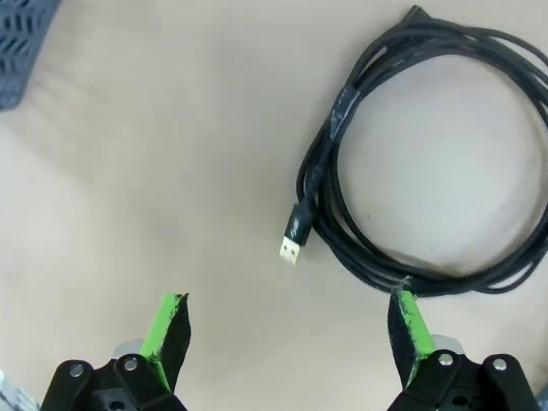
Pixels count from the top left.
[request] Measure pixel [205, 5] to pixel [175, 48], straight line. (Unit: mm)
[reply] 33 millimetres.
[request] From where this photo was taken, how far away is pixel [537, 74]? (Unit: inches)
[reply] 6.2 inches.
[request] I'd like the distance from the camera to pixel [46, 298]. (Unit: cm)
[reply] 28.8 centimetres.
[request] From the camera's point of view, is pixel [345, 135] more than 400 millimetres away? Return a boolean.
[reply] False
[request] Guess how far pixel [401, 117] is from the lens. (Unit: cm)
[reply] 20.6 centimetres.
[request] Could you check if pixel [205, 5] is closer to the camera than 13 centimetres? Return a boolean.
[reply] False
